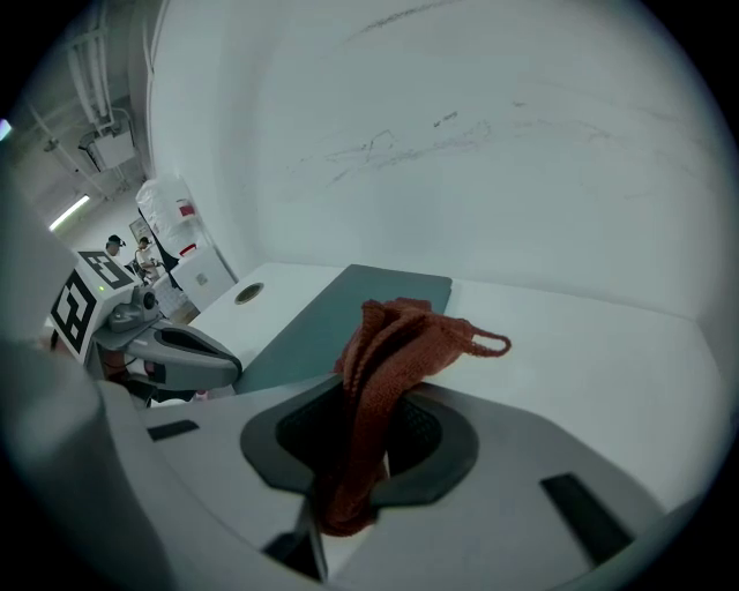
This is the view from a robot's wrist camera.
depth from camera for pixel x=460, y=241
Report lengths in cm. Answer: Around 18.5 cm.
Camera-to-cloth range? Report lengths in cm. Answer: Around 8.4 cm.
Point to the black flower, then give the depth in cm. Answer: The camera can't see the black flower from here.
